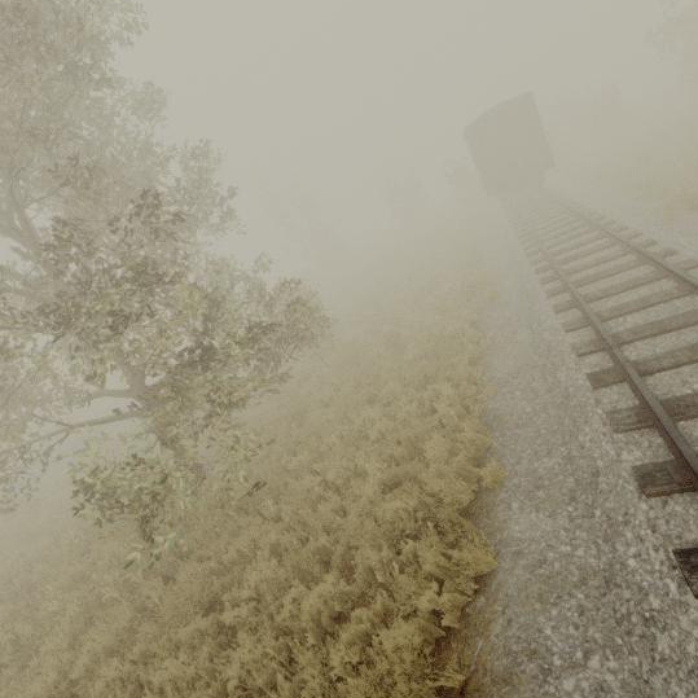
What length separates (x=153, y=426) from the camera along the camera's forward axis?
7.63m

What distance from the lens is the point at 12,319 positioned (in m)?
7.40

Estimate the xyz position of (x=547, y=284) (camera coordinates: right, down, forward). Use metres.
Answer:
(4.91, -1.59, 10.20)

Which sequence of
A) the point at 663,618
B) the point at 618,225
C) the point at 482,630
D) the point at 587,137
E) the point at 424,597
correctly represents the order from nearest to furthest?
the point at 663,618
the point at 482,630
the point at 424,597
the point at 618,225
the point at 587,137

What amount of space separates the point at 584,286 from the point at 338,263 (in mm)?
31021

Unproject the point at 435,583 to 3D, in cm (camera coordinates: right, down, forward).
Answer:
(98, 263, 460)

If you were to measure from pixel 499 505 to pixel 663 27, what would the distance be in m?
33.9

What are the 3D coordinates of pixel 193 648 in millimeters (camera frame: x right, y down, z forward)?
(-2121, 4105, 5652)

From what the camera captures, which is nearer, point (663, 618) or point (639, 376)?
point (663, 618)

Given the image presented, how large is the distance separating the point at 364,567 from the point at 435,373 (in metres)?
4.92

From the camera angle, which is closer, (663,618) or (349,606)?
(663,618)

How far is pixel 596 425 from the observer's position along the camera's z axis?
5.14 metres

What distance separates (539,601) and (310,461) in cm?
575

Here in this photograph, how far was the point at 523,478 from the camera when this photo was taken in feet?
16.8

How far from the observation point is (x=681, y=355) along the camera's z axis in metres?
5.47

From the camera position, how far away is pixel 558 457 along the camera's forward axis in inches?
203

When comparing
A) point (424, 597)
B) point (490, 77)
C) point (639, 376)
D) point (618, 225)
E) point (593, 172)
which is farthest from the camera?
point (490, 77)

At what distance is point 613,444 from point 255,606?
5362 millimetres

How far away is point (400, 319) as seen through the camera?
14989 millimetres

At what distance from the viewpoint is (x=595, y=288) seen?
28.7 feet

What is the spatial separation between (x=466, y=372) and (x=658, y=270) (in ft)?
13.4

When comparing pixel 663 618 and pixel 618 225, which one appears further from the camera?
pixel 618 225
